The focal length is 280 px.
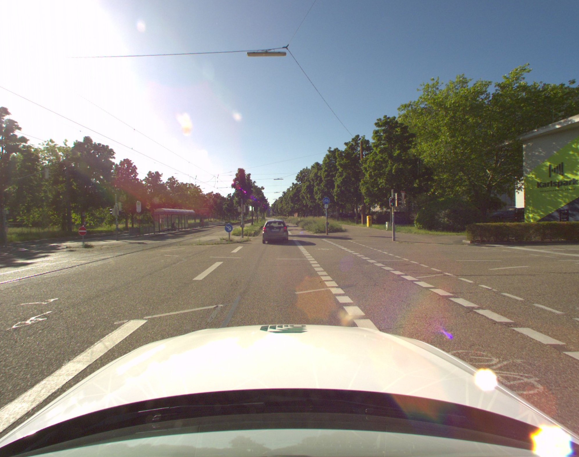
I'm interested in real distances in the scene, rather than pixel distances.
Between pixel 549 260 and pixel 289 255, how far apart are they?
29.7 ft

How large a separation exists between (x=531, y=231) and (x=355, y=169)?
26.8 meters

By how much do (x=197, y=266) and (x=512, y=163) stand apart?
35.5m

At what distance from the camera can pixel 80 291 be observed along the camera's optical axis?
632 cm

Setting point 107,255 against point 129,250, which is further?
point 129,250

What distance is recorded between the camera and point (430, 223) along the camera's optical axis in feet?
82.3

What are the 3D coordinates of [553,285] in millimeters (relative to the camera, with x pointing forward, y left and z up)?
(6356, -5710, -1217)

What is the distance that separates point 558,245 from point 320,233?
1564cm

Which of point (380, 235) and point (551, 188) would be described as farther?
point (551, 188)

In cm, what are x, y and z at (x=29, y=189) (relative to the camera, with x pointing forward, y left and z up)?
(2766, 2663, 397)

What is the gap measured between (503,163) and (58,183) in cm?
5990

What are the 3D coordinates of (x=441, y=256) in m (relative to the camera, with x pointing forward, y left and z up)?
(11.14, -5.84, -1.05)

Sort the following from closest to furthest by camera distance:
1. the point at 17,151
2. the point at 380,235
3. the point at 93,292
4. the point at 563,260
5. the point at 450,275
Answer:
the point at 93,292 → the point at 450,275 → the point at 563,260 → the point at 380,235 → the point at 17,151

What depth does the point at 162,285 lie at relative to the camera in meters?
6.73

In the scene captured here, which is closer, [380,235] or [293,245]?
[293,245]

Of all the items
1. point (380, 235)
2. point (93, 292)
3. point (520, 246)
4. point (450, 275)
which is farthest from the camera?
point (380, 235)

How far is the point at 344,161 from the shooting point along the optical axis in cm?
3727

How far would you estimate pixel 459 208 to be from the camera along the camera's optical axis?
22.3m

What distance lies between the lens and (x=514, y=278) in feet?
23.1

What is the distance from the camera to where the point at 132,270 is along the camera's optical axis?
898cm

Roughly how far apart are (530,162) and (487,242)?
15.0 m

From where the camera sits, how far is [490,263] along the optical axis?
9277 millimetres

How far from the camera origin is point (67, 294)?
6041mm
